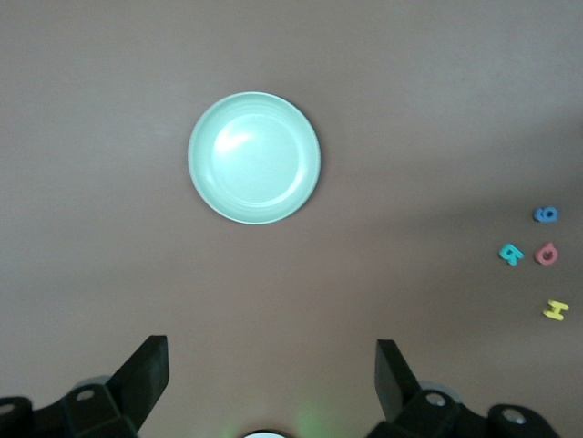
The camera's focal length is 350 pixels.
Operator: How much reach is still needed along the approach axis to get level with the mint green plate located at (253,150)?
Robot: 40.4 centimetres.
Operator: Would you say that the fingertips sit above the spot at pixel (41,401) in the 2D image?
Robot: Yes.
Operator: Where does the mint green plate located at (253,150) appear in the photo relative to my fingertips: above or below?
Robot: Above.
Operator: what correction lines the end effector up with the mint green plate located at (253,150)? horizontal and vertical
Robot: 5.4 centimetres to the left, then 14.1 centimetres up.
